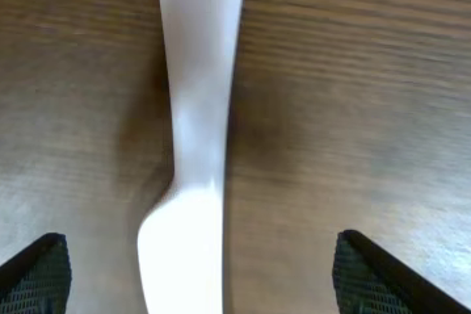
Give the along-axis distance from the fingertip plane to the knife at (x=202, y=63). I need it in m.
Estimated 0.018 m.

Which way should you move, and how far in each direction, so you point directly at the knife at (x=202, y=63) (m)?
Move 0.000 m right and 0.038 m up to align with the knife at (x=202, y=63).

